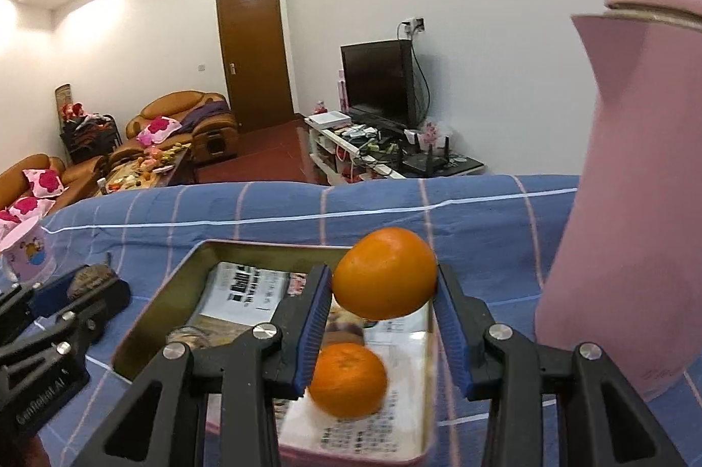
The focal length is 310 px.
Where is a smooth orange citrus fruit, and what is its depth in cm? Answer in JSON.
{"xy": [385, 278], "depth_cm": 10.4}
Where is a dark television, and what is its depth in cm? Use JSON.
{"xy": [380, 81], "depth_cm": 164.9}
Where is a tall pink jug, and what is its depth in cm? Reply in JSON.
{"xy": [639, 239], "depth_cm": 9.8}
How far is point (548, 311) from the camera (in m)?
0.176
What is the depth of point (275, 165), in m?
2.890
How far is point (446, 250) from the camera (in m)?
0.247
